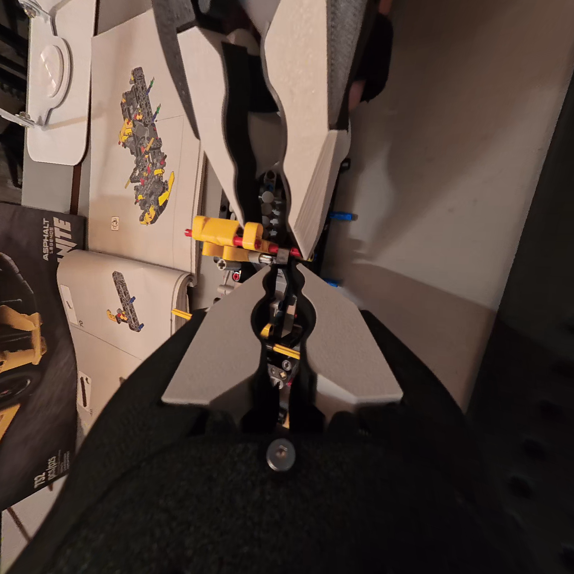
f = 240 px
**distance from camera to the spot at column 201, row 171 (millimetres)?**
226 mm

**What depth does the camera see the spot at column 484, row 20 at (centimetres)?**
13.5 cm

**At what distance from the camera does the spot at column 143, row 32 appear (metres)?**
0.250 m

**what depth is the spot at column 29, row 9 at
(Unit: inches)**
12.0 in

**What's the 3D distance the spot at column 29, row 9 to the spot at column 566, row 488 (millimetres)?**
668 mm

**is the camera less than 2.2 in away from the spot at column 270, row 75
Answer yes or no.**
no

